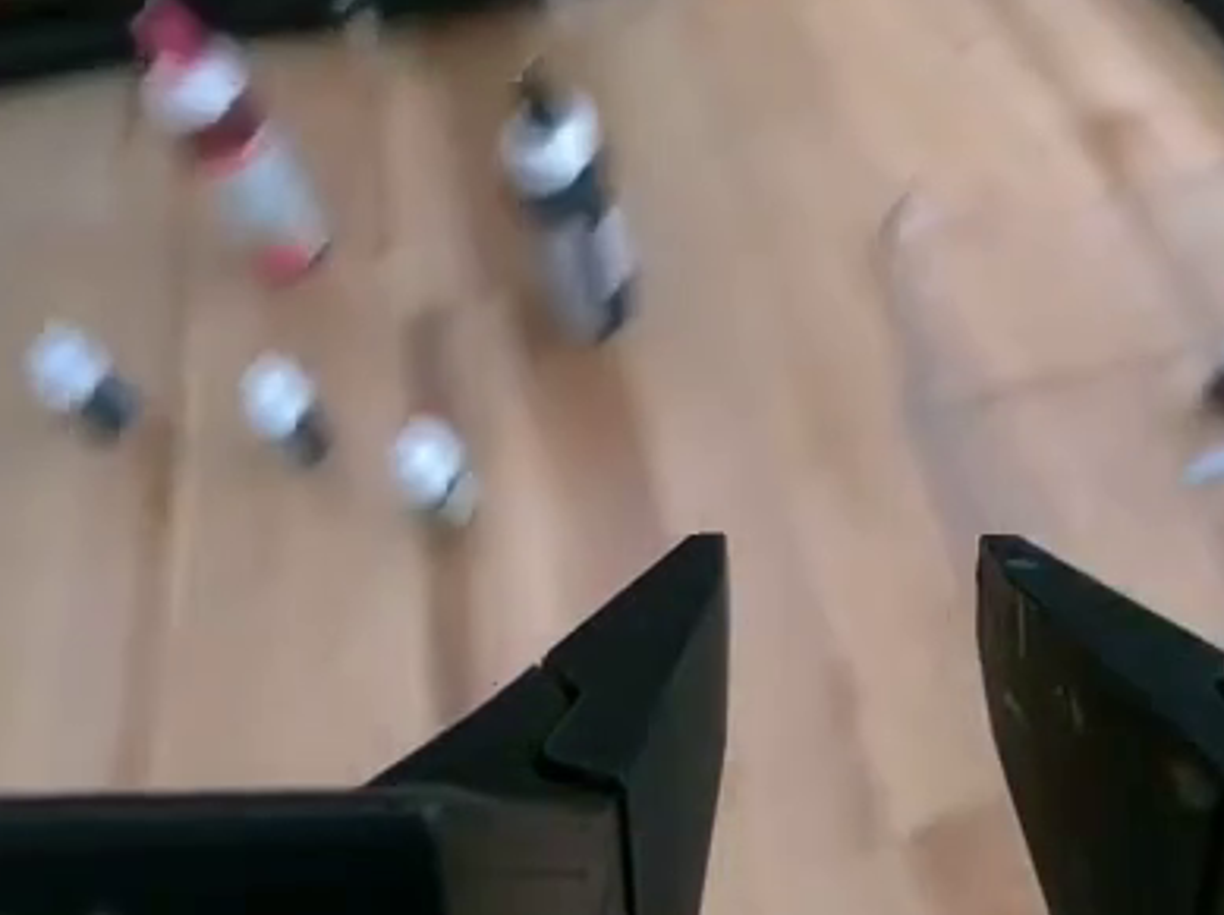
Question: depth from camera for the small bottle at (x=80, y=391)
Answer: I'd say 0.372 metres.

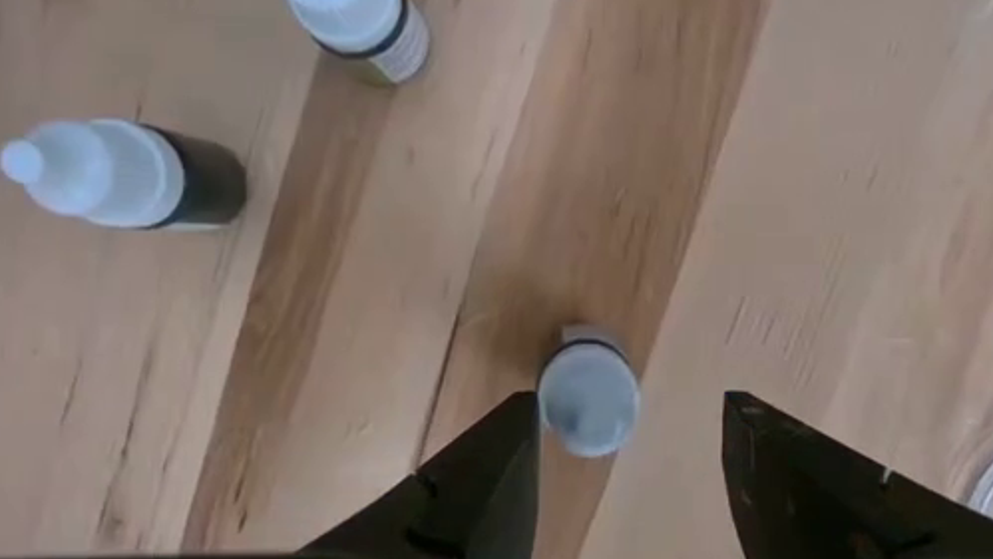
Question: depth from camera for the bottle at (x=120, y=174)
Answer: I'd say 0.102 metres.

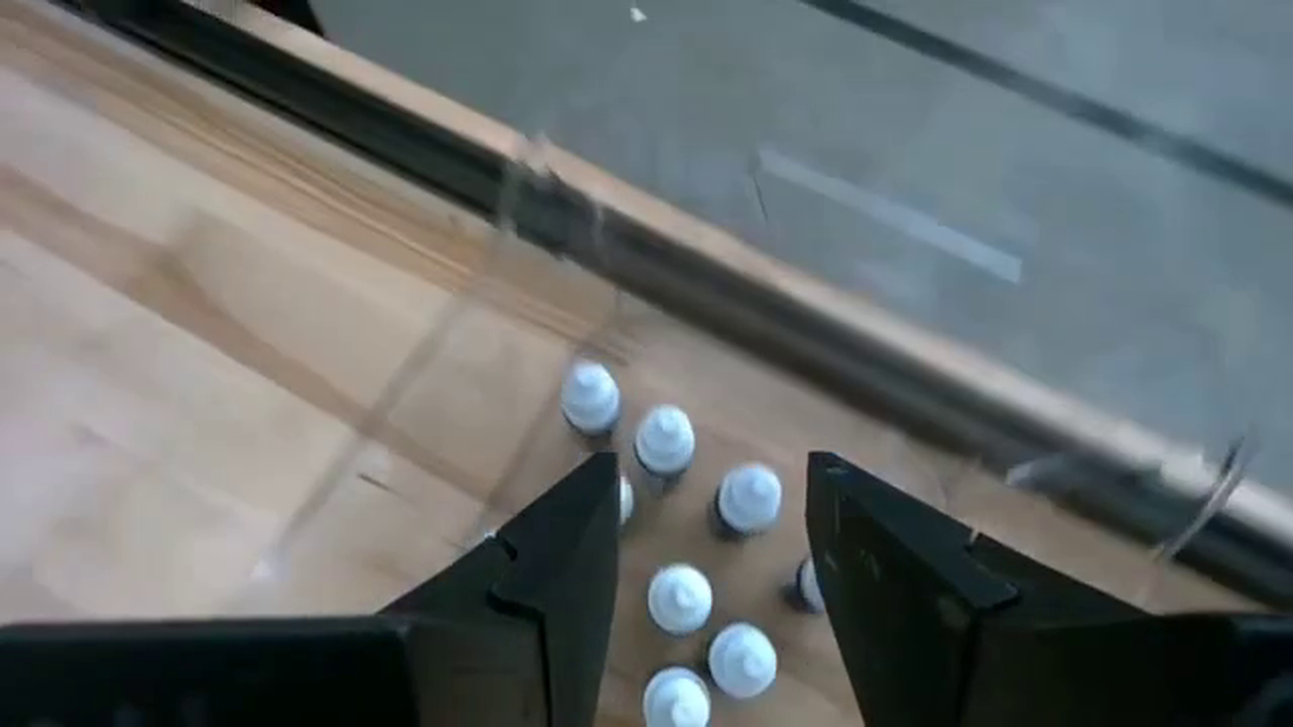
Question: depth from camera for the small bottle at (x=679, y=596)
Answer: I'd say 0.179 metres.

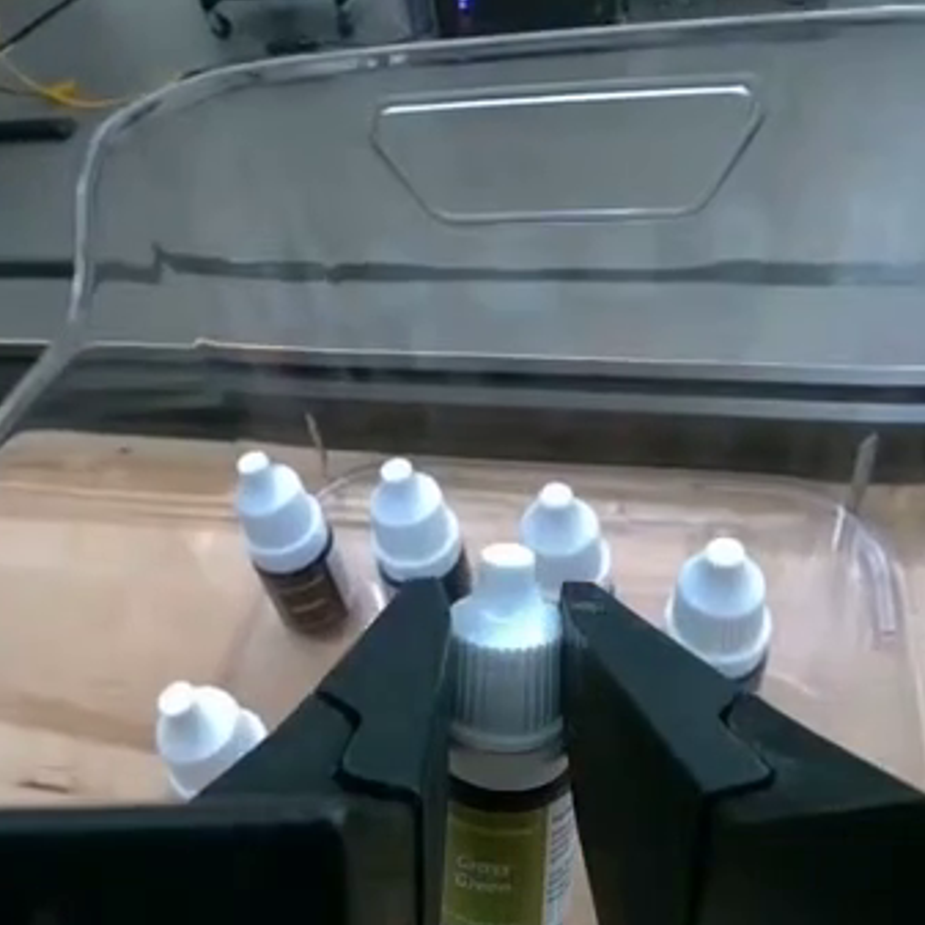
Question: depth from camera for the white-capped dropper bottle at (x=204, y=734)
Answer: I'd say 0.141 metres.

